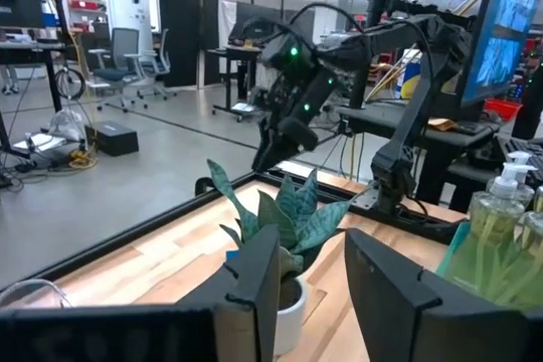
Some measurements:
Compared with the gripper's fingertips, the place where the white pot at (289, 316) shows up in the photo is lower.
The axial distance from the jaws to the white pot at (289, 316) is 0.219 m.
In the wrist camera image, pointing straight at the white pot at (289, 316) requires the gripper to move down.
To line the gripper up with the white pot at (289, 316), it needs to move 0.008 m left.
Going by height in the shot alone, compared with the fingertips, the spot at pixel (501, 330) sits lower.
